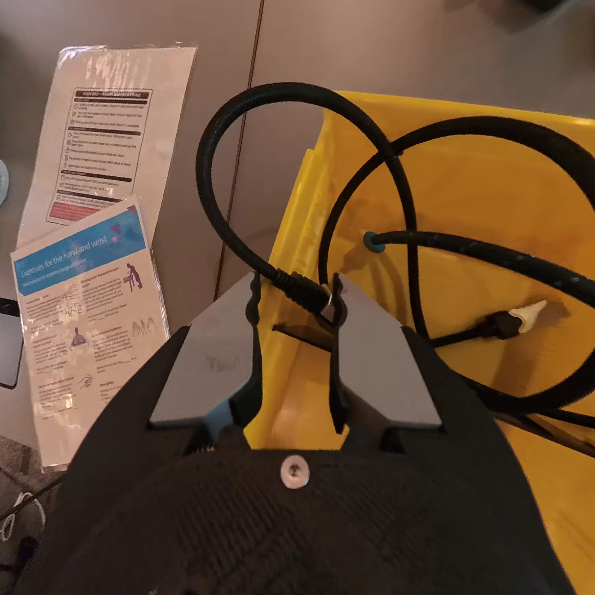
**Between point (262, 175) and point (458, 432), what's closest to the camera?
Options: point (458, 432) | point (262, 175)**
point (458, 432)

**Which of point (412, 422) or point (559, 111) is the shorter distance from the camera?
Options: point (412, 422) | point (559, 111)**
point (412, 422)

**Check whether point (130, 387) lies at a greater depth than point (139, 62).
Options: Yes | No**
No

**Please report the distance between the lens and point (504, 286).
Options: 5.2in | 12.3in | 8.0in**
8.0in

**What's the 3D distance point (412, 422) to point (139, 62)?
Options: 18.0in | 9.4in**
18.0in

